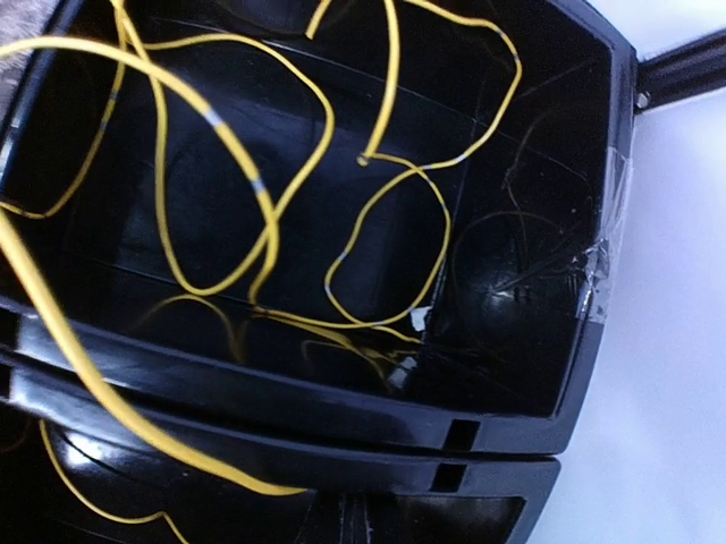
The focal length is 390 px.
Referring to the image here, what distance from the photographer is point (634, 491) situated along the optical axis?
150 millimetres

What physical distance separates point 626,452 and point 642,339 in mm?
70

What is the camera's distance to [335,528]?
0.063 meters

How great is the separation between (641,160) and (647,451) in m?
0.212

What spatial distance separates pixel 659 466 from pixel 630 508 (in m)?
0.028

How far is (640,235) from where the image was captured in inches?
8.68

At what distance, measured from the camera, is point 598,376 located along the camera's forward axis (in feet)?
0.698

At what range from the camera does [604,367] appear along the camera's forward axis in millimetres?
212

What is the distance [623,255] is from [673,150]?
0.091 m

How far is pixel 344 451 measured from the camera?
0.289ft

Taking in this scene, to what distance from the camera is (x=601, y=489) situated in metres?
0.170

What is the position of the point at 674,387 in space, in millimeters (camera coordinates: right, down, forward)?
(179, 63, 158)

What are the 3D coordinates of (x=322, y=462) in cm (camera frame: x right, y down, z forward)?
(-0.7, 4.5, 8.5)

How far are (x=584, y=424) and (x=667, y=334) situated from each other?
0.077 meters

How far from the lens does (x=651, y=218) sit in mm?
214

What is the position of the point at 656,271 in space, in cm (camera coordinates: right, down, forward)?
(19.7, -0.1, 19.9)

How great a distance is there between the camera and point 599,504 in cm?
16.5
